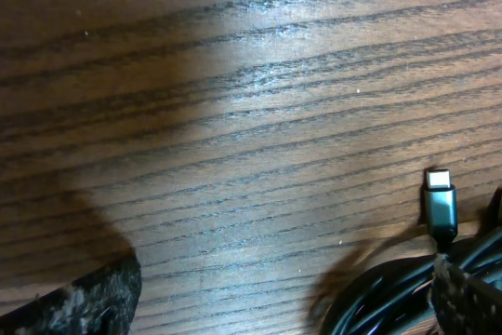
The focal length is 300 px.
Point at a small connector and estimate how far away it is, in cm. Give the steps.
Position in the image: (439, 192)
Edges: (426, 208), (455, 206)
Size in the image = √((455 − 426)² + (208 − 206)²) = 29 px
True size ≈ 1.1 cm
Distance = focal length × true size ÷ size in the image = 300 × 1.1 ÷ 29 = 11.4 cm
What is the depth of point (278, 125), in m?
0.094
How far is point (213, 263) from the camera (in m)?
0.105
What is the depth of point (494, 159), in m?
0.130
